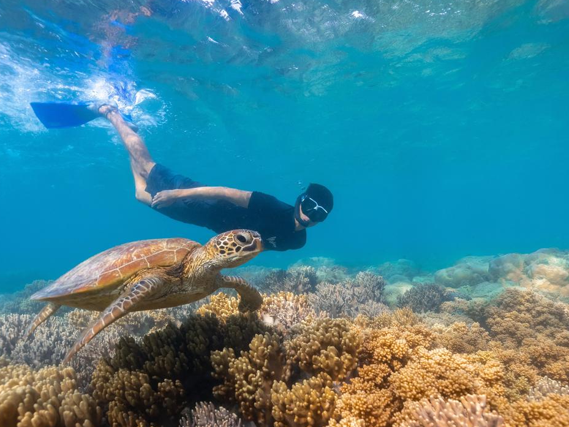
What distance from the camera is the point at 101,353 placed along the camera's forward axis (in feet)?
13.2

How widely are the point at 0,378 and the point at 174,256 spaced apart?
6.75 feet

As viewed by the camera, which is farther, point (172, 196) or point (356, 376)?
point (172, 196)

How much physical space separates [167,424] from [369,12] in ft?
50.5

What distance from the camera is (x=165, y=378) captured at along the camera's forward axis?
2.84 m

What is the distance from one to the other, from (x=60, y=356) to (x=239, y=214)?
4002mm

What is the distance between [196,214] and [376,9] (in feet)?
39.0

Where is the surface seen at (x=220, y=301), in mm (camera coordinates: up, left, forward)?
(-1417, 1016, 4822)

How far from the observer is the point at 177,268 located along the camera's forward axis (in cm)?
384

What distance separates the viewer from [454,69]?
1794cm

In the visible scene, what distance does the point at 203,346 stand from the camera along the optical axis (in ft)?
10.1

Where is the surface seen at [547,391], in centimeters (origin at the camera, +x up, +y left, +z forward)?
(-180, -266, 292)

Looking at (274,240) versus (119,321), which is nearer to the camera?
(119,321)

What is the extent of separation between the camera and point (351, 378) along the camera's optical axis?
2867mm

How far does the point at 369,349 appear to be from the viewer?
3011 mm

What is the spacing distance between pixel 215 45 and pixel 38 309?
13313 millimetres

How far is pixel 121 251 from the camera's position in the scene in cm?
409

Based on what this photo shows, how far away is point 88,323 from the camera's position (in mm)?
6082

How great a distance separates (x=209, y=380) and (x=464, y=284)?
410 inches

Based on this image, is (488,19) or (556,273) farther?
(488,19)

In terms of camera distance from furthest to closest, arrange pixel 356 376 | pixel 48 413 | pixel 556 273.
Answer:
pixel 556 273
pixel 356 376
pixel 48 413

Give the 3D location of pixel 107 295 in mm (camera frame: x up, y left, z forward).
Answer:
(-1043, 2239, 3862)

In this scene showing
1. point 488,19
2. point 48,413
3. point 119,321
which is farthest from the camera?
point 488,19
